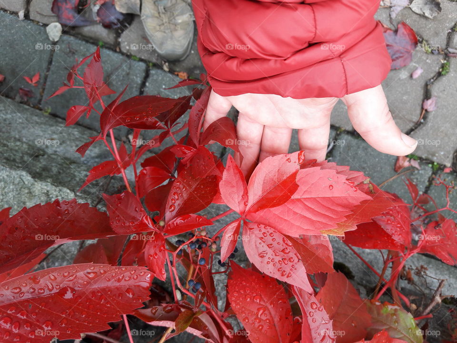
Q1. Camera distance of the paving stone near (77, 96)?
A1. 675mm.

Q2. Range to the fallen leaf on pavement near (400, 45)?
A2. 635mm.

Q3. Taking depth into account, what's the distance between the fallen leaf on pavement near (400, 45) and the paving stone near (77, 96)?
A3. 485mm.

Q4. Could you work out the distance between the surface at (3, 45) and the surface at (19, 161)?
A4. 283mm.

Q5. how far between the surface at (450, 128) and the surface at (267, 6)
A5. 393mm.

